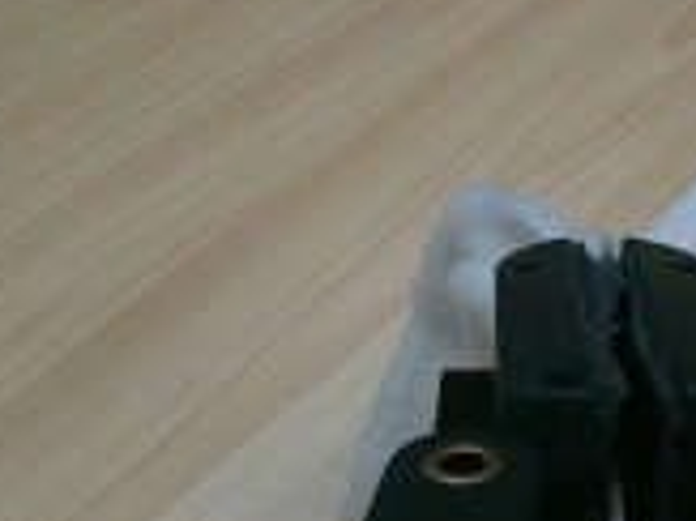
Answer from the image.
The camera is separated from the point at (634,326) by 9.2 centimetres.
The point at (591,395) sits 7.6 centimetres from the camera.
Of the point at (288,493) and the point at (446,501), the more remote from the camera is the point at (288,493).
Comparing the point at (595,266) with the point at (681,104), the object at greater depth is the point at (681,104).
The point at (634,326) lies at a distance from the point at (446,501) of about 3.5 centimetres.
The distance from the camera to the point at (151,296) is 22.2 centimetres.
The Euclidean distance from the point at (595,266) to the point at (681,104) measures 15.2 centimetres.
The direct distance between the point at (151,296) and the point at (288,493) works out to 6.2 centimetres.
